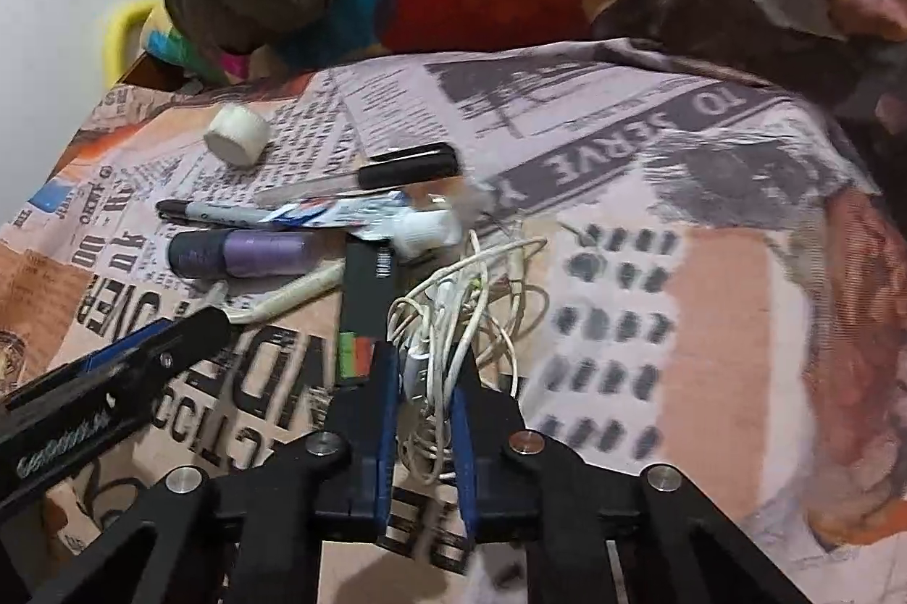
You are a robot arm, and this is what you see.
**For a loop over y counting up from 0 in top-left-origin pixel coordinates, which is reached first, the tape roll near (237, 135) or the purple bottle near (201, 253)?**
the tape roll

**In a NumPy image array indexed as img[row, col] with row 0 at the top, is the row index of the purple bottle near (201, 253) larger than that of the tape roll?**
yes

**Suppose someone pokes the tape roll so it slides right in the picture; does it go away from the centre or toward the centre of the frame?**
toward the centre

**Which side border of the image, right or left, has more space between it and the purple bottle near (201, 253)?**
right

**To get the purple bottle near (201, 253) more centred, should the arm rotate the camera a bit left?**
yes

